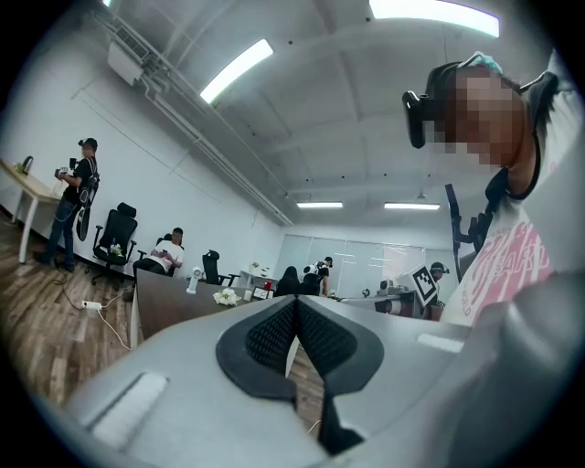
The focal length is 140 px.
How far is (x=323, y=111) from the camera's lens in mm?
2055

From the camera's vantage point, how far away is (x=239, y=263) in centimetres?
362.6

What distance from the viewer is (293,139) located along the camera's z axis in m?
2.788

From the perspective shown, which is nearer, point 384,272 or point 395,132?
point 395,132

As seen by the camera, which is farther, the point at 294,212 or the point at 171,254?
the point at 294,212

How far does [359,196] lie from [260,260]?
12.094 feet

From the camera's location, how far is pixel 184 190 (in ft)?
7.445

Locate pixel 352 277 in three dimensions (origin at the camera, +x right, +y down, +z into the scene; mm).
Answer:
(1522, 1315, 3437)

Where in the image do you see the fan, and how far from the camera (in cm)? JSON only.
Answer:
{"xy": [192, 280], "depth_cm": 76.0}

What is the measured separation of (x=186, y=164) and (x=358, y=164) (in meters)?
3.849

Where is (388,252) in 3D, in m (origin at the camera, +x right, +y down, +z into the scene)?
(2.519, 0.650, 3.281)

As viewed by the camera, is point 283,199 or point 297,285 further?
point 283,199

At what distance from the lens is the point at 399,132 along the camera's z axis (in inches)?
74.57

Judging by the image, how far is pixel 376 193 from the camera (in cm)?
346.8

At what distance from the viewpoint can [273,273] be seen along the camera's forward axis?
4.514 meters

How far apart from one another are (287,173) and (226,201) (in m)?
1.960

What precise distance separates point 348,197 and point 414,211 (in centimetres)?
208.3

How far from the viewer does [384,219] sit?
3717 millimetres
